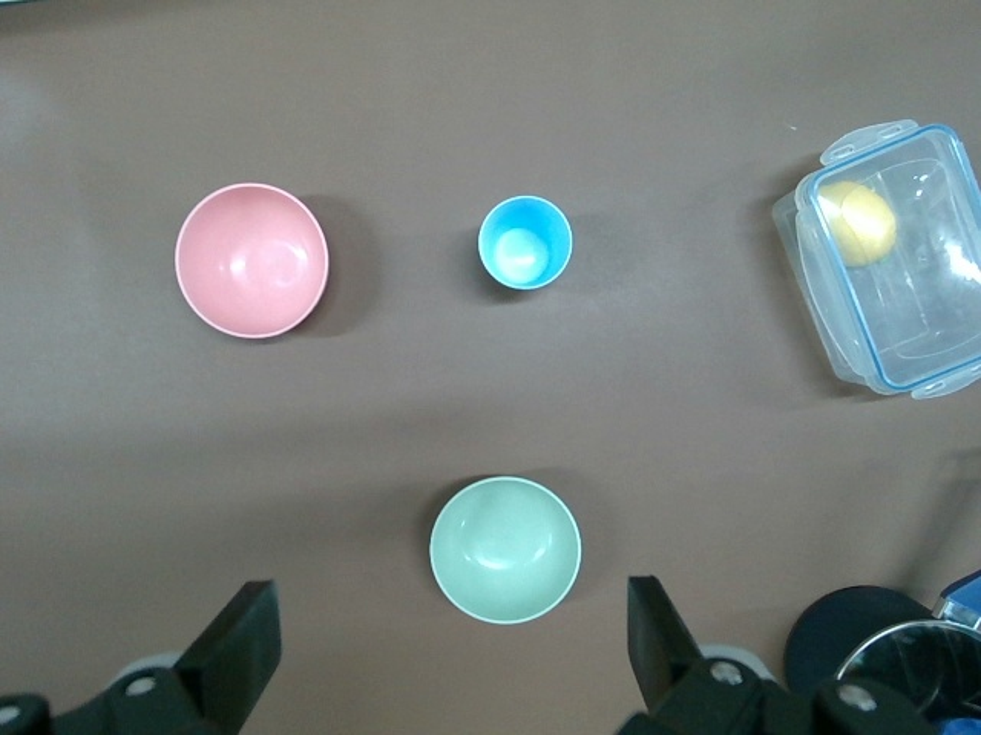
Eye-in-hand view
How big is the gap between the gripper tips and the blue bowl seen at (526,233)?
around 43.9 cm
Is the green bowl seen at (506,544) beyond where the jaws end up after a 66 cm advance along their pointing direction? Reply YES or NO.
NO
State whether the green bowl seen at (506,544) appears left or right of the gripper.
right
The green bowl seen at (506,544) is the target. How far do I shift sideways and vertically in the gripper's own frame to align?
right 2.6 cm; down 15.8 cm
